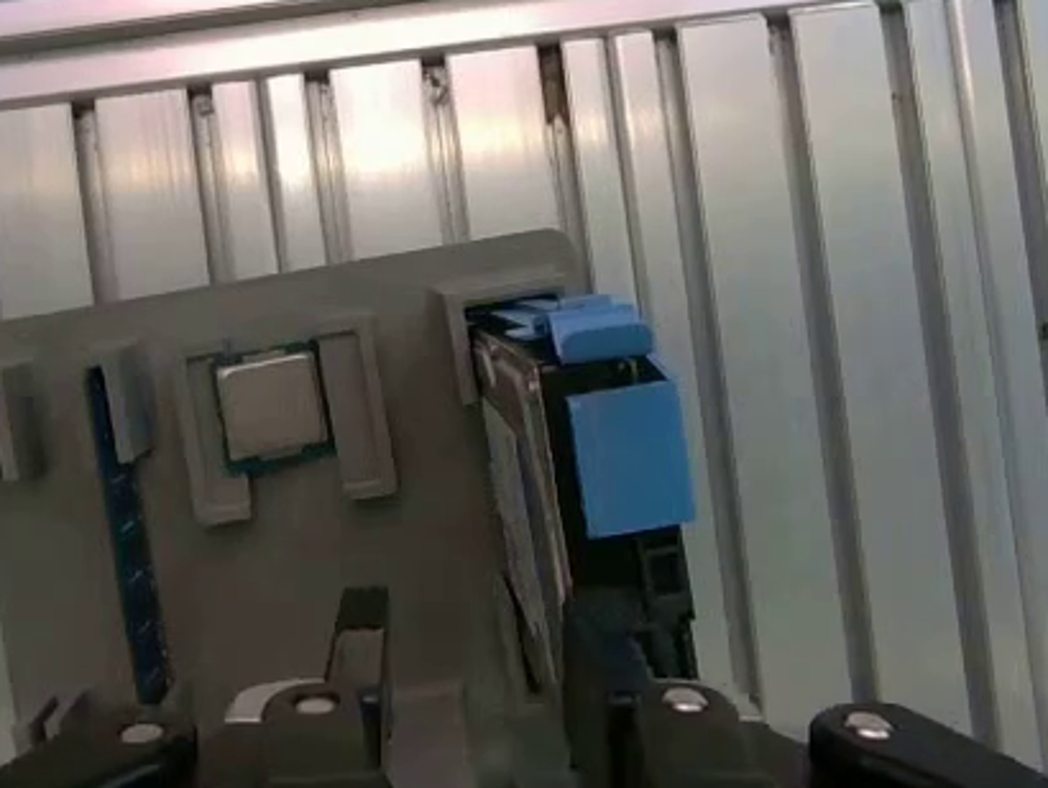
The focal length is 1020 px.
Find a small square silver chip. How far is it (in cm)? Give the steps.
Location: (272, 405)
Edge pixels: (260, 354), (281, 456)
Size in the image = √((281 - 260)² + (456 - 354)²) = 104 px
Physical size ≈ 3.4 cm
Distance from the camera = focal length · physical size / size in the image = 1020 · 3.4 / 104 = 33.3 cm
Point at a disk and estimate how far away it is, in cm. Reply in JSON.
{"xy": [599, 443], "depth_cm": 18.4}
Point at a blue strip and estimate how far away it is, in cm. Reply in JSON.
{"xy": [118, 515], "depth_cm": 31.2}
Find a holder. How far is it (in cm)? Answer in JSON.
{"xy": [297, 313], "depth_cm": 33.4}
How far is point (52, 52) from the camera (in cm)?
35.1
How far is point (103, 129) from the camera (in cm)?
34.5
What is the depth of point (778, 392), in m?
0.347
